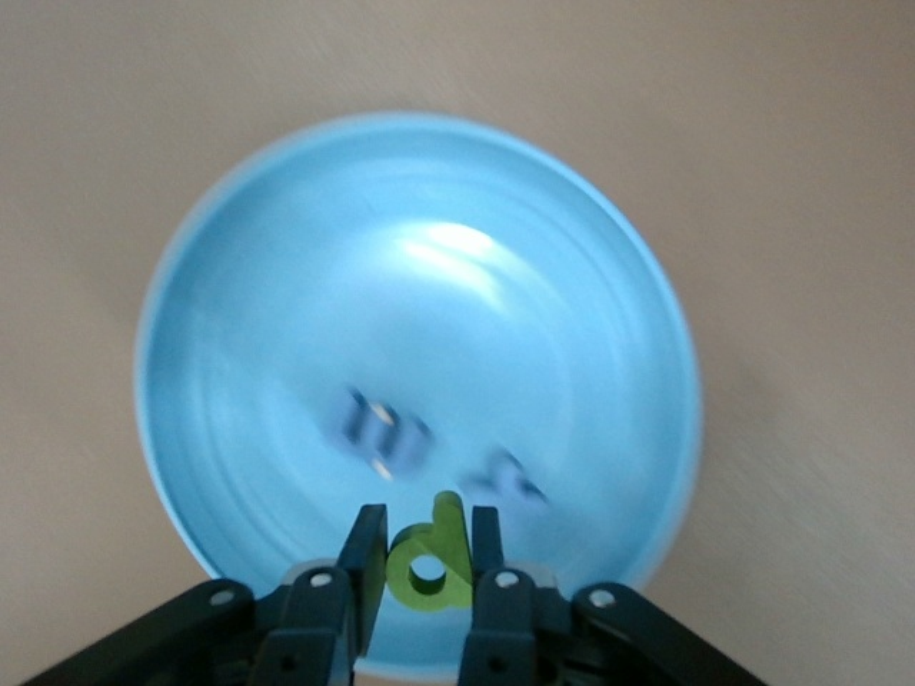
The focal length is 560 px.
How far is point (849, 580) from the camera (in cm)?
20.5
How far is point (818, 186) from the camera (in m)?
0.190
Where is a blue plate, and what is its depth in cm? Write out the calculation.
Location: (256, 259)
Endpoints: (137, 354), (692, 352)
Apparent span = sqrt((692 - 137)^2 + (354 - 352)^2) = 555 px
Actual span ≈ 19.4 cm
Depth = focal length * actual span / apparent span = 560 * 19.4 / 555 = 19.6 cm
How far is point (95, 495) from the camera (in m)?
0.242
